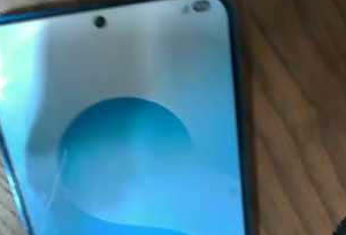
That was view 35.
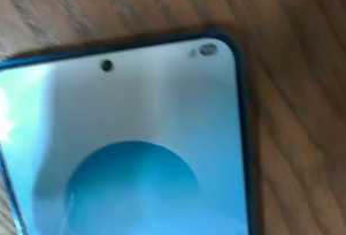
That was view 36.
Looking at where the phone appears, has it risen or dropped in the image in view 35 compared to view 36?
risen
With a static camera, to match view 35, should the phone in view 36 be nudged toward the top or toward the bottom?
toward the top
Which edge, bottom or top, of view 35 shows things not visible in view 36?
bottom
